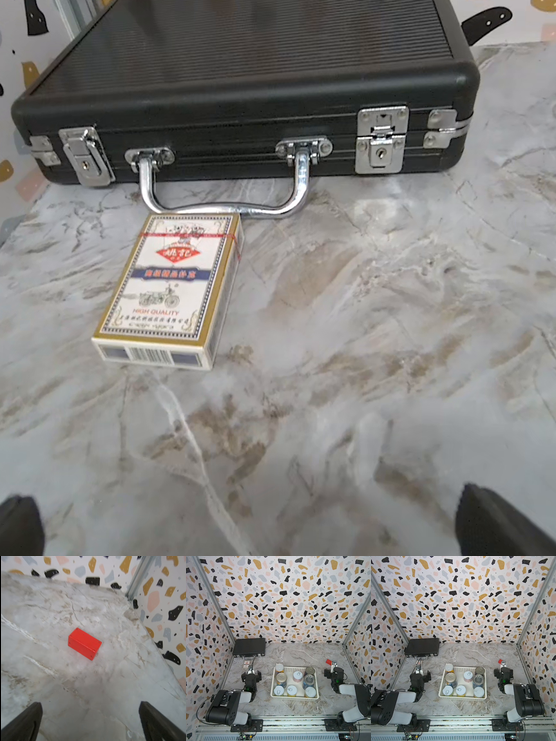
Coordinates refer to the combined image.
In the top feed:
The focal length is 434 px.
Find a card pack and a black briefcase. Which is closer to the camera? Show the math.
Card pack: at (167, 292), depth ≈ 22.4 cm
Black briefcase: at (241, 66), depth ≈ 28.1 cm
Depths: 22.4 < 28.1
Answer: card pack
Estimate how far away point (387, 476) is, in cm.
16.9
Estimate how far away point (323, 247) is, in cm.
25.2
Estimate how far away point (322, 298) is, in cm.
22.9
